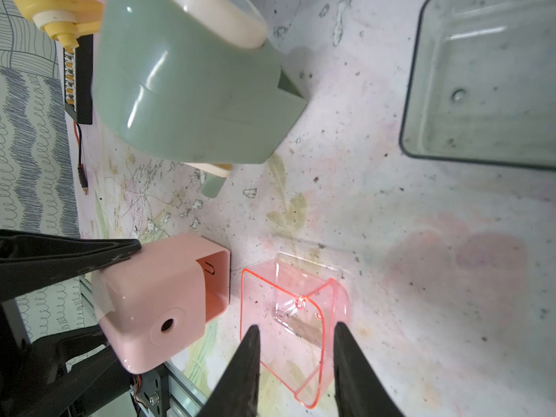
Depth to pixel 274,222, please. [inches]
~6.4 in
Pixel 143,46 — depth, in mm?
~82 mm
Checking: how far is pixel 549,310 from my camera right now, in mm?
~79 mm
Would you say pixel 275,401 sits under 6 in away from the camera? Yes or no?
no
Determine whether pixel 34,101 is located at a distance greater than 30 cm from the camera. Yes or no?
yes
